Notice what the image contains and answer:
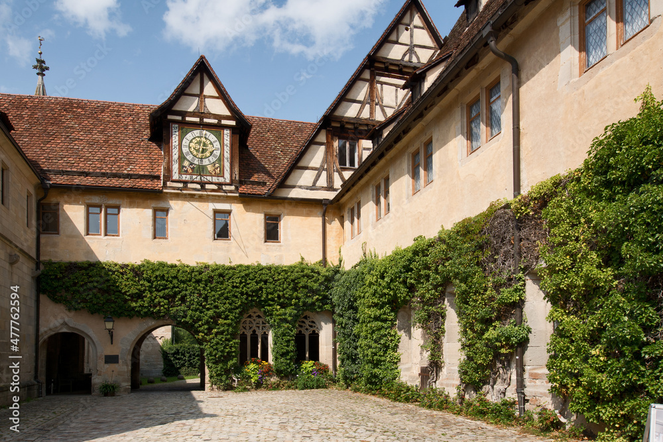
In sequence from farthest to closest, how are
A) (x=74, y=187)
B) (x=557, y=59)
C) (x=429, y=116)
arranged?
(x=74, y=187), (x=429, y=116), (x=557, y=59)

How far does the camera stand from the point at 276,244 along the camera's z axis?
68.5 feet

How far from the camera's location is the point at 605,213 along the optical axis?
7445 mm

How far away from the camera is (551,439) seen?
318 inches

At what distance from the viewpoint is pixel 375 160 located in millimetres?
16641

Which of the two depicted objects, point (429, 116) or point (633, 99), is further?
point (429, 116)

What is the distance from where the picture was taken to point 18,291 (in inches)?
633

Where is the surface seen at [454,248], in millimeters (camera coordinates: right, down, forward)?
(2424, 536, 11891)

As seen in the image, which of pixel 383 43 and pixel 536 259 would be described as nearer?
pixel 536 259

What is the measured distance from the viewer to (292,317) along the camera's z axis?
64.7 ft

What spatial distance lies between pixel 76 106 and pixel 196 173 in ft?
18.7

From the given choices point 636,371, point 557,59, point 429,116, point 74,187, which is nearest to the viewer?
point 636,371

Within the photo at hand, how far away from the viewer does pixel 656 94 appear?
277 inches

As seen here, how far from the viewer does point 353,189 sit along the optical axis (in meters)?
19.6

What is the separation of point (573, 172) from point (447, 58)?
6861 mm

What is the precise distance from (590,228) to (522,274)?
6.57ft

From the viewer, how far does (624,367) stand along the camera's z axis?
6.99 m

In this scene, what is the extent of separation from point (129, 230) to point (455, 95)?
39.2ft

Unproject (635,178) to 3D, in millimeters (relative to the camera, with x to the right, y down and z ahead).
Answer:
(3602, -503, 7148)

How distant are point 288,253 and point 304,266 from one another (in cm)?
97

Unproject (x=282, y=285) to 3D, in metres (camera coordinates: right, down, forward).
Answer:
(-1.62, 2.13, 19.81)

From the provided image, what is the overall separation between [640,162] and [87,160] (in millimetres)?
17336

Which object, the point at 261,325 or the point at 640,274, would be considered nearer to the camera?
the point at 640,274
